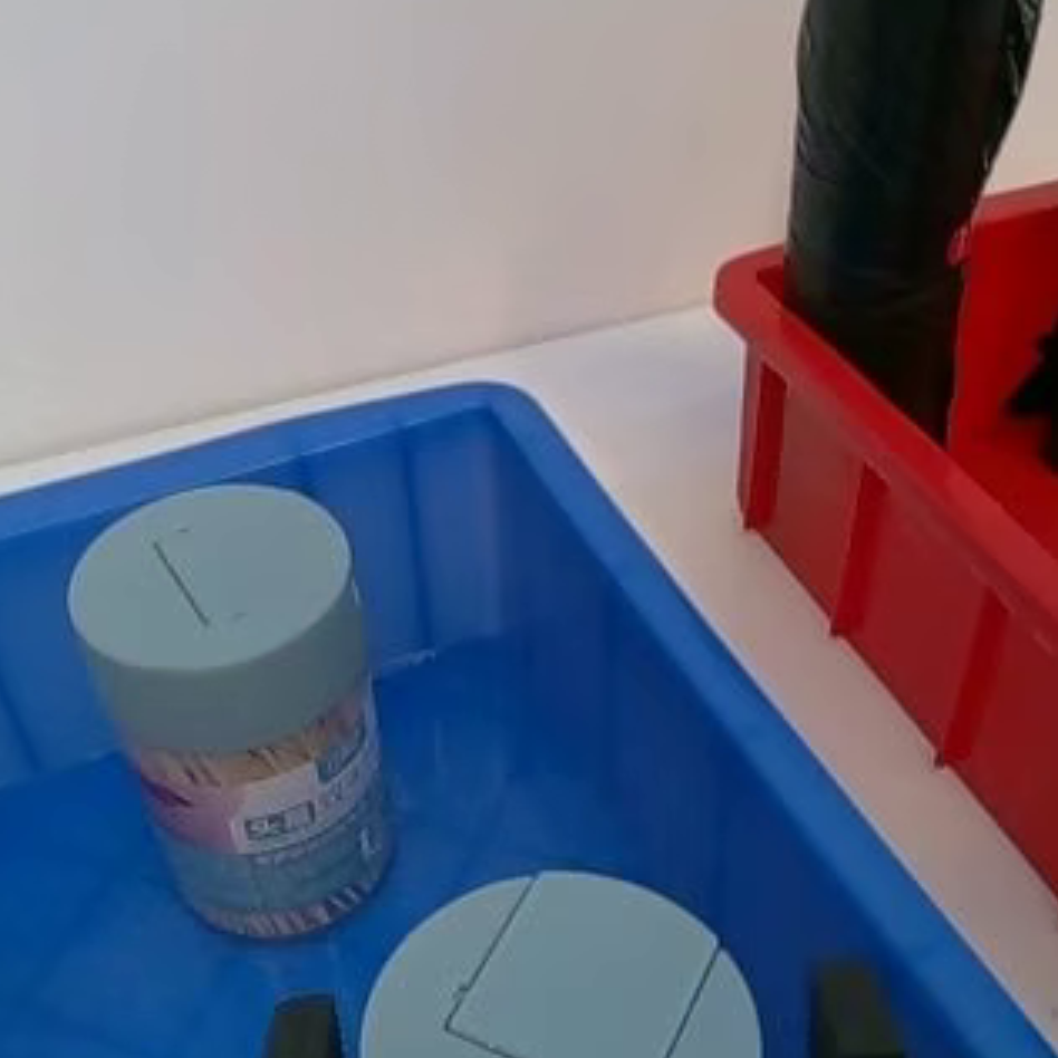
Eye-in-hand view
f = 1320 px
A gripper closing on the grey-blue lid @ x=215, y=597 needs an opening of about 4.5 centimetres.
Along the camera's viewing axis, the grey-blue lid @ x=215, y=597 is 22.0 centimetres out.
